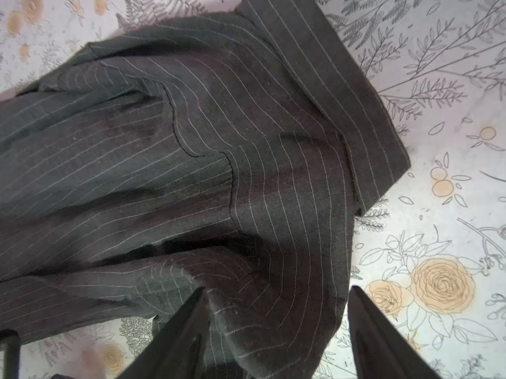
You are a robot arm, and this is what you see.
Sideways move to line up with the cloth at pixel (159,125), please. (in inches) About 3.7 in left, I think.
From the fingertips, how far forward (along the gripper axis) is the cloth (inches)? Approx. 4.8 in.
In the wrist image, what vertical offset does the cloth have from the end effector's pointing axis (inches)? Go 1.4 in up.
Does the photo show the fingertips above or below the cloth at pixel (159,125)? The fingertips appear below the cloth at pixel (159,125) in the photo.
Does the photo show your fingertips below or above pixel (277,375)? In the photo, the fingertips are above pixel (277,375).
